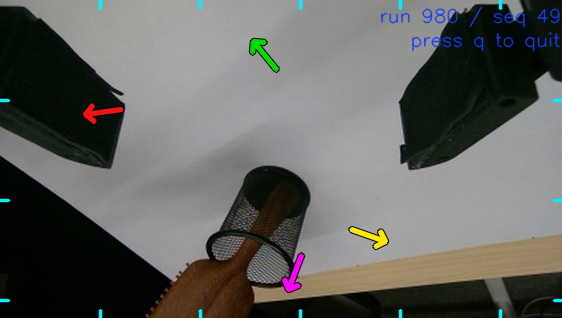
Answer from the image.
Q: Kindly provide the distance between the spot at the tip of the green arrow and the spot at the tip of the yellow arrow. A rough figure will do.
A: ~28 centimeters
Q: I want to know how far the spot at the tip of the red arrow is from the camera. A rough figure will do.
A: ~8 centimeters
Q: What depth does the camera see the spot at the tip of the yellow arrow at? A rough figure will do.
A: ~36 centimeters
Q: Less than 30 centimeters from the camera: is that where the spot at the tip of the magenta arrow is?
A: no
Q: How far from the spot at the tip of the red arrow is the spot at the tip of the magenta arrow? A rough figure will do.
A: ~52 centimeters
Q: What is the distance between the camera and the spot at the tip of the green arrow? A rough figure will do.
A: ~24 centimeters
